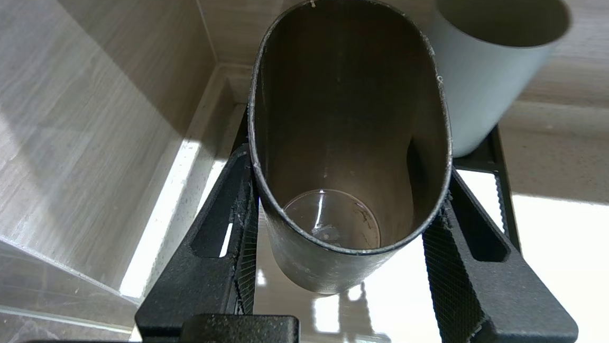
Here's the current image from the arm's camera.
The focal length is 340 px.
Q: What's the straight distance from the box at (552, 250) over to the dark cup at (348, 150), in m? Format: JSON
A: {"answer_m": 0.272}
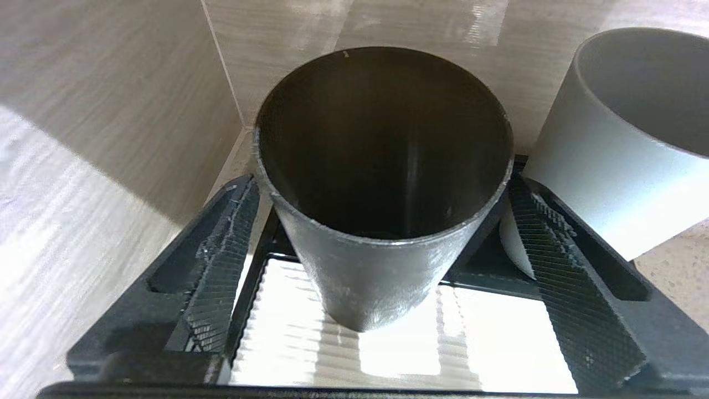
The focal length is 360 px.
Q: What's the straight distance from pixel (41, 115) over to pixel (59, 259), in m? Format: JSON
A: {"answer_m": 0.057}
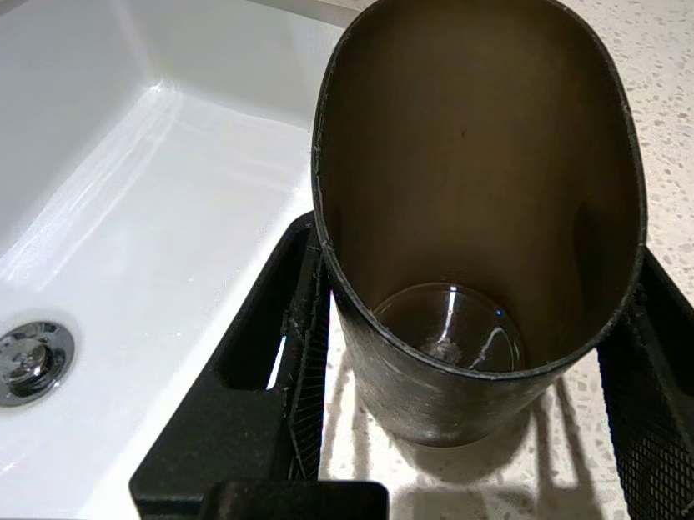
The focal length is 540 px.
Q: What's the straight distance from pixel (637, 322) over to the cup at (465, 154), in m? Format: JSON
A: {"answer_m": 0.054}
